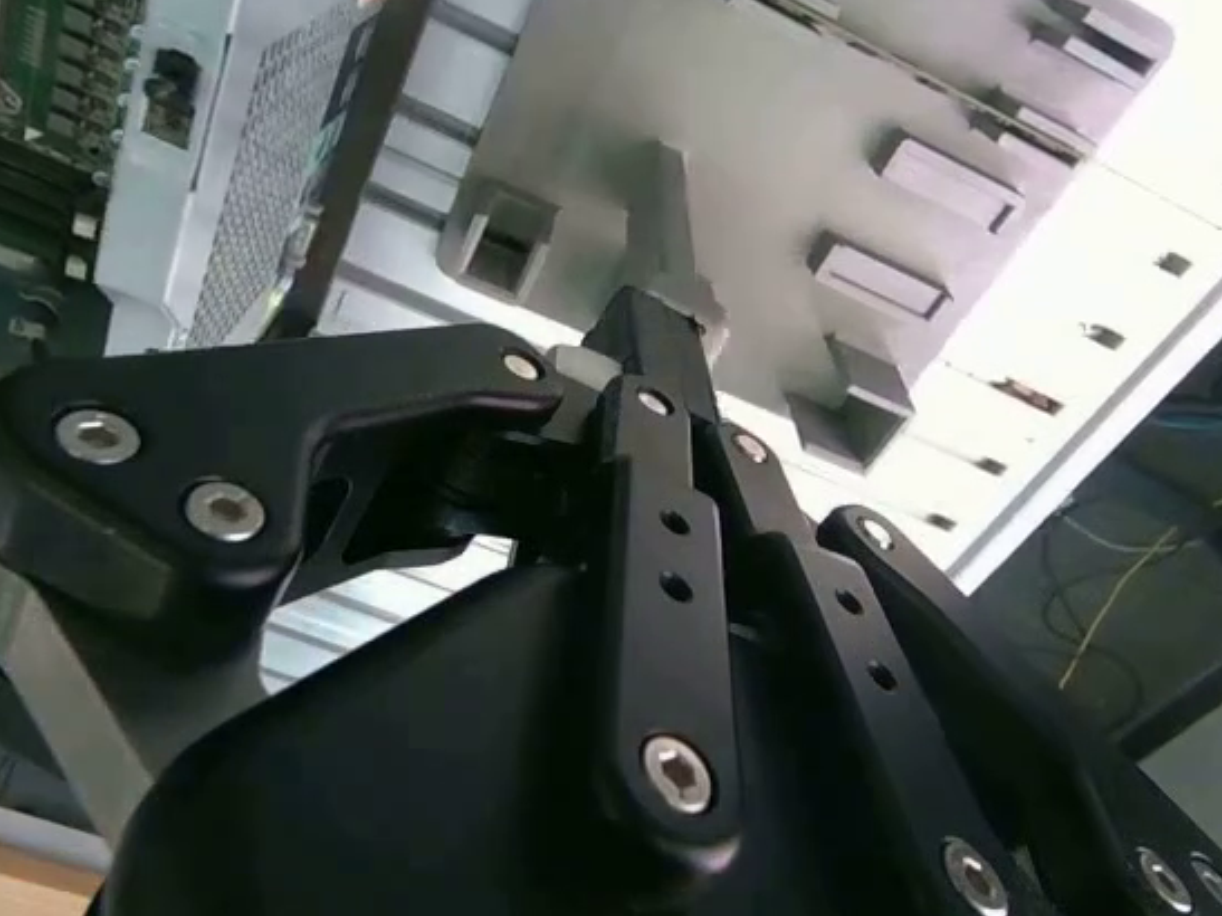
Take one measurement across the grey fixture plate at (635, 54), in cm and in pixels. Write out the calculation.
Actual size ~ 21.4 cm
Opposite edges: (533, 11), (1035, 223)
Size in the image = sqrt((1035 - 533)**2 + (223 - 11)**2) = 545 px
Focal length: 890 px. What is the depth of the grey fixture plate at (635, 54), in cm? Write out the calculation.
Depth = focal length * actual size / size in the image = 890 * 21.4 / 545 = 34.9 cm
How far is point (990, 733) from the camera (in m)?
0.099
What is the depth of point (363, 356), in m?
0.103
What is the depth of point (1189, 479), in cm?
138.5
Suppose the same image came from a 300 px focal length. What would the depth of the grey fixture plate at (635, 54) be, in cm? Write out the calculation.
Depth = focal length * actual size / size in the image = 300 * 21.4 / 545 = 11.8 cm
